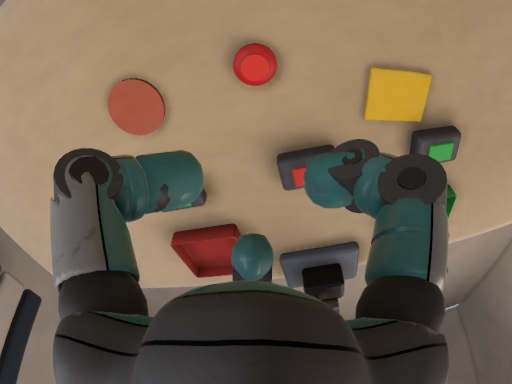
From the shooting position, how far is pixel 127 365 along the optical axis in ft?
0.121

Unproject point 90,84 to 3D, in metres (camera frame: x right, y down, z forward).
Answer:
(-0.240, -0.156, 0.312)

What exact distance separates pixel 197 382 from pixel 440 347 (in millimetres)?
52

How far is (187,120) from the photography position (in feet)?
1.184

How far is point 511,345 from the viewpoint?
1.618 metres

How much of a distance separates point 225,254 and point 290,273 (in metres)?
0.155

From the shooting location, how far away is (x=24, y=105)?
0.319 metres

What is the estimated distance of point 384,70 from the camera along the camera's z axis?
0.970 ft

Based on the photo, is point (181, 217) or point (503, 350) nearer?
point (181, 217)

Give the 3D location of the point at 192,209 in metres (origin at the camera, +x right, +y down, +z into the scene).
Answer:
(-0.119, 0.033, 0.486)

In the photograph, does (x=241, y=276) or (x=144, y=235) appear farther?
(x=144, y=235)

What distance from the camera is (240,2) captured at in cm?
25.2

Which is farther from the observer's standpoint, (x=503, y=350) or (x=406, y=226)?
(x=503, y=350)

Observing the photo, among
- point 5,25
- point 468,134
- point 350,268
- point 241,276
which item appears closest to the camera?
point 241,276

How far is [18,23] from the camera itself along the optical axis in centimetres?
22.4

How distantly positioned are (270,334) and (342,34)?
34.0 cm

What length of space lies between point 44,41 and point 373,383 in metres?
0.467

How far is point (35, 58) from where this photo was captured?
0.268 metres

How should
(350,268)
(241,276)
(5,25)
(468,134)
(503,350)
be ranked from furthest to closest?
(503,350) > (350,268) > (468,134) > (5,25) > (241,276)

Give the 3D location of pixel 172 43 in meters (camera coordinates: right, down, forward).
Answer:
(-0.104, -0.185, 0.284)

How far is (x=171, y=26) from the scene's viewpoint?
268 millimetres

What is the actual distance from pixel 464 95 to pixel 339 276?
42.4cm

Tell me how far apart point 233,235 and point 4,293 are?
157.7 cm
